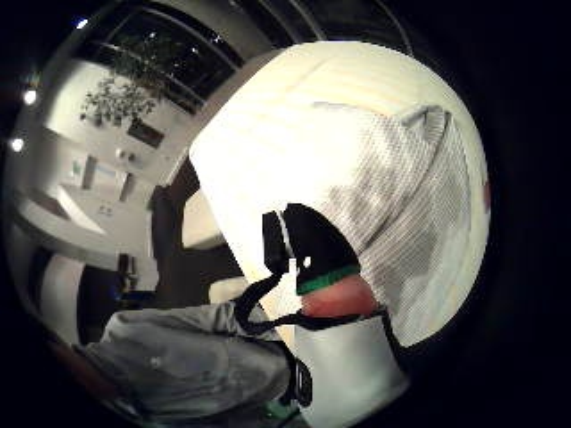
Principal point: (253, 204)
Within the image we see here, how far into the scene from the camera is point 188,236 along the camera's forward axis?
109.9 centimetres

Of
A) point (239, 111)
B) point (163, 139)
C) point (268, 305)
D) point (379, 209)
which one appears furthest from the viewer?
point (163, 139)

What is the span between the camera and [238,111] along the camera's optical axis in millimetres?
482

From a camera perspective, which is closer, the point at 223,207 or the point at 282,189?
the point at 282,189

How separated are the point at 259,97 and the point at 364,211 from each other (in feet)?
1.64

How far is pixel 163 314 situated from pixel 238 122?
677 mm

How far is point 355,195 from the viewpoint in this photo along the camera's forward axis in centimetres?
17.1

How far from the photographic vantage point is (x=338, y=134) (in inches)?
8.32

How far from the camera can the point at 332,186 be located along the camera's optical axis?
0.649 ft

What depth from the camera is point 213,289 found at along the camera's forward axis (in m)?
0.72

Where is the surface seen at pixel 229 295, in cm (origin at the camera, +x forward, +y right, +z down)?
(62.3, -12.3, 46.8)

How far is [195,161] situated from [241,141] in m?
0.28

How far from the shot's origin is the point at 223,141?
0.46 meters

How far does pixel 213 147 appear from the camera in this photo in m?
0.50

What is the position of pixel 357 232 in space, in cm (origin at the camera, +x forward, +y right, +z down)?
(15.6, 14.0, 3.8)

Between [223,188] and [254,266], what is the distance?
0.22 m

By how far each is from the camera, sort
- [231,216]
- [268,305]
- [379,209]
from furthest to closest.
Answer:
[231,216] > [268,305] > [379,209]

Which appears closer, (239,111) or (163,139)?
(239,111)

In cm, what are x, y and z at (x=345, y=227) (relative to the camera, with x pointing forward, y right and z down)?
(17.2, 13.0, 3.3)

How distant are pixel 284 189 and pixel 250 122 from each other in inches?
11.20

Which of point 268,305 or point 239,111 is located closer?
point 268,305

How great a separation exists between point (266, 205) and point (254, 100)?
425 mm

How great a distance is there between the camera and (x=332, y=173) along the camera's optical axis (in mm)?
202
